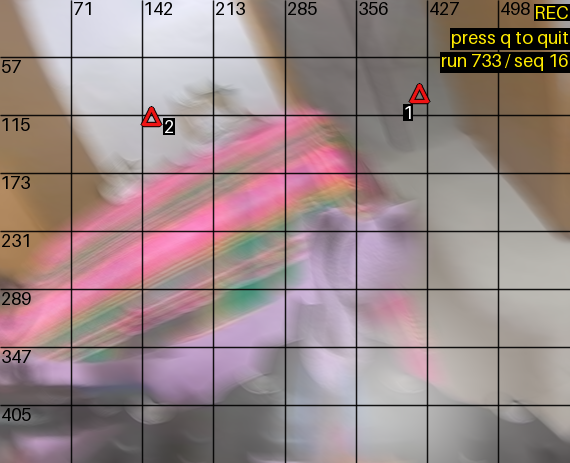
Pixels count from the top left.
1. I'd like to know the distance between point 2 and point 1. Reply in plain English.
Best guess: 136.3 cm.
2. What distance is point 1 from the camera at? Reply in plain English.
It's roughly 170.6 cm from the lens.
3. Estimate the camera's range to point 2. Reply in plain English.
Depth: 149.8 cm.
